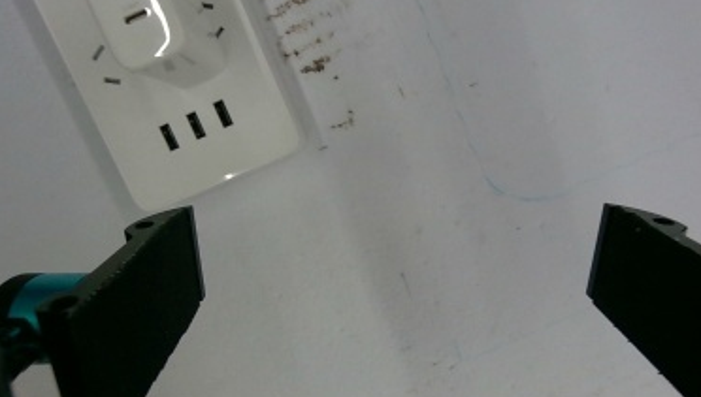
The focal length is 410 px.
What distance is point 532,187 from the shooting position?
0.226 m

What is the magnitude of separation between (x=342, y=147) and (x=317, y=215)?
0.130ft

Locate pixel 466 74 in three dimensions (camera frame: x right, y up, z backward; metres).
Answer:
(0.062, 0.066, -0.217)

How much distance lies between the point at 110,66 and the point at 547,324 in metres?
0.266

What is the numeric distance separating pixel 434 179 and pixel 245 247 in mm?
111

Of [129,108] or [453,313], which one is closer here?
[129,108]

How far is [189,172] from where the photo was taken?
191mm

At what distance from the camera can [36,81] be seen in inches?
8.38

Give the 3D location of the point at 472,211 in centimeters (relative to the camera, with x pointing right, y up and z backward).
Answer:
(6.7, -0.7, -22.7)

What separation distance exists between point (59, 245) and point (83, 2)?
129 millimetres

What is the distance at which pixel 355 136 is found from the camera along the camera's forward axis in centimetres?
22.1

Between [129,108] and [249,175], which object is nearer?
[129,108]

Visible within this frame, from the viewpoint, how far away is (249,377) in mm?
237

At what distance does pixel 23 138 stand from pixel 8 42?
50 mm

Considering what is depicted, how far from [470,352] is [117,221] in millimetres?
213

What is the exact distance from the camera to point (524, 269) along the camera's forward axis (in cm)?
23.2

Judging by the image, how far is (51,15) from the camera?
0.598 ft

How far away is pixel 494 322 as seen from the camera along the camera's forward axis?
23.6 cm

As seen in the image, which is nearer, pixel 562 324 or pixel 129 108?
pixel 129 108

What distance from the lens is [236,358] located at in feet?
0.773

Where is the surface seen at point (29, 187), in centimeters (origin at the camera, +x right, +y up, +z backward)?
(-17.5, 0.6, -22.0)
